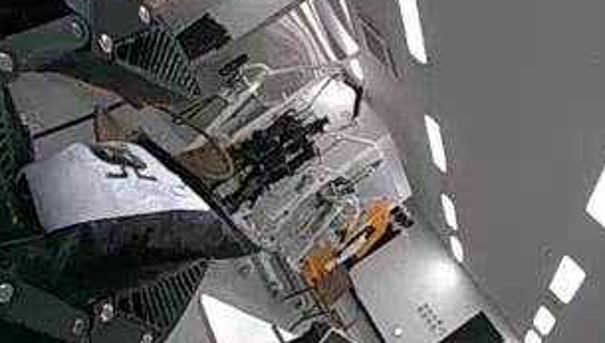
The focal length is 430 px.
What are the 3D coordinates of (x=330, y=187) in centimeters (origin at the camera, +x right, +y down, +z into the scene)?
(28.0, 15.6, 422.3)

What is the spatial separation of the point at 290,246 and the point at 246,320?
14.624 ft

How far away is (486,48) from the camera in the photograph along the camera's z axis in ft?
10.944

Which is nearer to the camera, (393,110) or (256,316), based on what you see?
(256,316)

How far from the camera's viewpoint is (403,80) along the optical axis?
576.7cm

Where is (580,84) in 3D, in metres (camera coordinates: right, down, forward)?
(1.733, -0.547, 2.527)

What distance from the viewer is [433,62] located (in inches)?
176.30

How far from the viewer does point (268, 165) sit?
3271mm

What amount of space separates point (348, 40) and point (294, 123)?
153.80 inches

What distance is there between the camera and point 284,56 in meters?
6.597

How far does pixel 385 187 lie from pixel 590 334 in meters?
4.017

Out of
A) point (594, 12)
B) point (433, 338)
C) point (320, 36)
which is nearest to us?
point (594, 12)

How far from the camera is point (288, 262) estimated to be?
5.552 metres

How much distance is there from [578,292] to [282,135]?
376.6 centimetres

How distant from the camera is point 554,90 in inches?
110.62

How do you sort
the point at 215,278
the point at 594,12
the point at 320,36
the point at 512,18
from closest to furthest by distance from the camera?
the point at 594,12 → the point at 512,18 → the point at 215,278 → the point at 320,36

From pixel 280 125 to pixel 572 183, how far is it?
94.50 inches

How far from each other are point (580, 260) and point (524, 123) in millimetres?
1640

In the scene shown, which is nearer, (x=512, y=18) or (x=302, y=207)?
(x=512, y=18)

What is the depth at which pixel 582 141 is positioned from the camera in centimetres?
285.8

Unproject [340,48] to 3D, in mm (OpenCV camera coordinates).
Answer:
(612, -1961, 6852)

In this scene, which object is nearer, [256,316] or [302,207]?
[256,316]

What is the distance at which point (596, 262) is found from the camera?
3728mm
